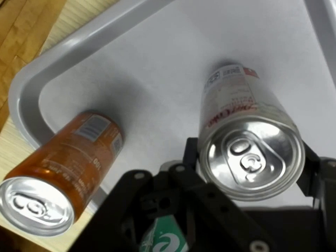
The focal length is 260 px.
The true width of the orange can @ (71, 161) is 0.054 m.
The vector from the silver can @ (249, 139) to the orange can @ (71, 161) has a length of 0.130 m.
